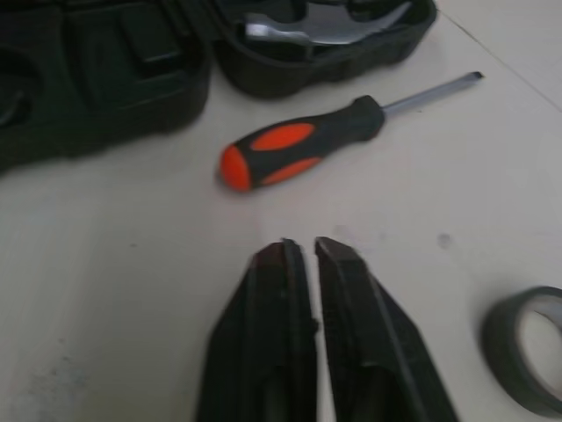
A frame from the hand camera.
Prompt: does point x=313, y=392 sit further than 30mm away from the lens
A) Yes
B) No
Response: A)

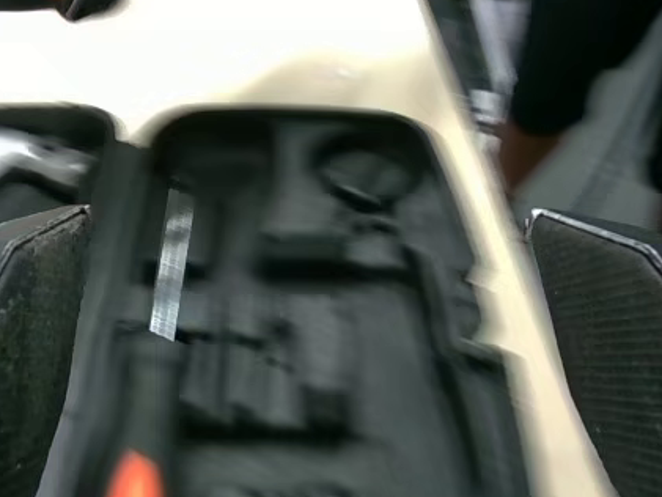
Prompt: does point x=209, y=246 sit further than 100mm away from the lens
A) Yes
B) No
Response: A)

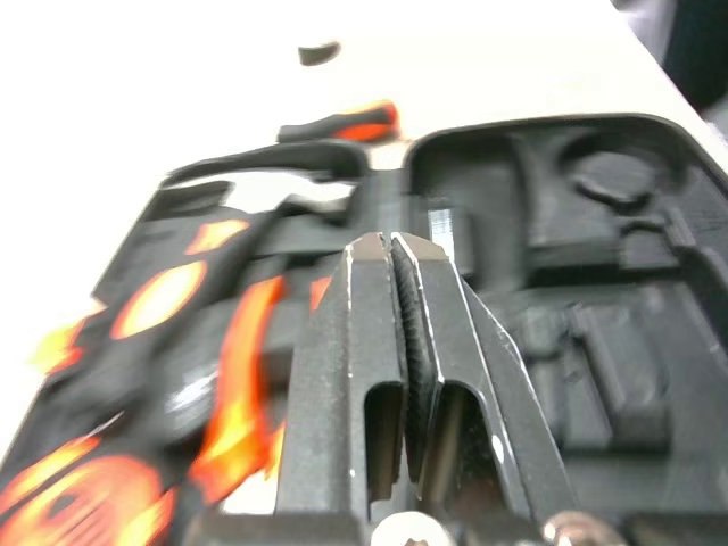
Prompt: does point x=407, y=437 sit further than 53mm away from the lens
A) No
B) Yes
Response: B)

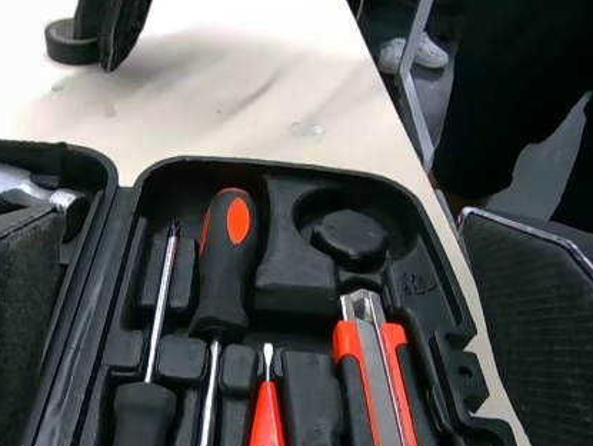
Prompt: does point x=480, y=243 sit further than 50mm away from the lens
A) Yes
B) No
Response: A)

